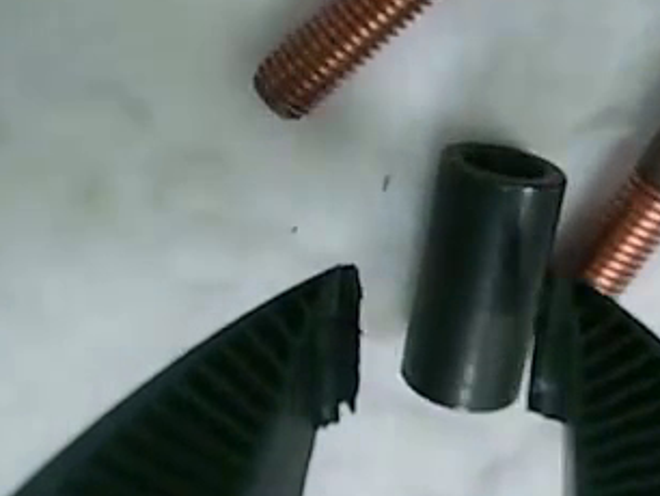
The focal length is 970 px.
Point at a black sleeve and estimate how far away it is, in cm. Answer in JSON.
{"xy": [482, 268], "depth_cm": 13.1}
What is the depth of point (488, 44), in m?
0.141
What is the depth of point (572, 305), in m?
0.121
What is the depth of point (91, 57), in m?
0.136
